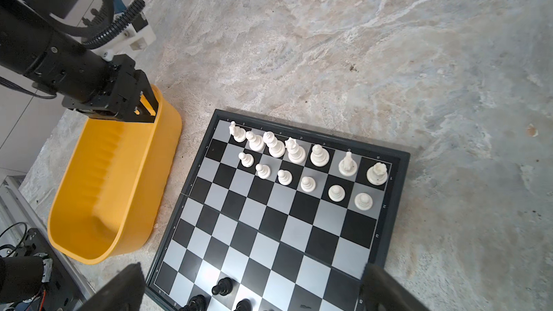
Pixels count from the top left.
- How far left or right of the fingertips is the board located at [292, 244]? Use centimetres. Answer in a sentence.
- To line the gripper up with the board located at [292, 244], it needs to move 4.7 centimetres right.
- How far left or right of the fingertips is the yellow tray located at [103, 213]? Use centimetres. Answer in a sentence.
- To line the gripper up with the yellow tray located at [103, 213], it needs to move 24.9 centimetres left.
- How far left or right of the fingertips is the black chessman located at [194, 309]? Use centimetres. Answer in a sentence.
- To line the gripper up with the black chessman located at [194, 309], it needs to move 6.0 centimetres left.
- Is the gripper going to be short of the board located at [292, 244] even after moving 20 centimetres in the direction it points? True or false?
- false
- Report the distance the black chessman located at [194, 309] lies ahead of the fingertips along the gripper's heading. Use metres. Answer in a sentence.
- The remaining forward travel before the fingers are even with the black chessman located at [194, 309] is 0.088 metres.
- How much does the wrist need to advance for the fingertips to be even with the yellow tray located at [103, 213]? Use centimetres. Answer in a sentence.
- Counting only the direction the gripper points, the yellow tray located at [103, 213] is ahead of the jaw tips by 24.0 centimetres.
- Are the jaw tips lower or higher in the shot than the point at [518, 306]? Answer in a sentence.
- The jaw tips are higher in the shot.
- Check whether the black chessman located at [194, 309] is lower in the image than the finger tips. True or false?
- True.
